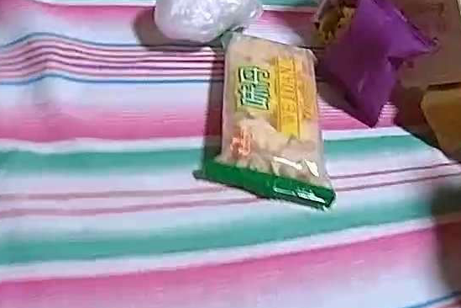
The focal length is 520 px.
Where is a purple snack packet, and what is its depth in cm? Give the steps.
Pixel: (362, 61)
Edge pixels: (343, 93), (401, 13)
Apparent size = √((401 − 343)² + (93 − 13)²) = 99 px
True size ≈ 5.7 cm
Distance from the camera = focal length × true size / apparent size = 520 × 5.7 / 99 = 29.9 cm
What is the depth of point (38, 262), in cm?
19.0
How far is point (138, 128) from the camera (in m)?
0.246
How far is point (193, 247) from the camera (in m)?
0.214
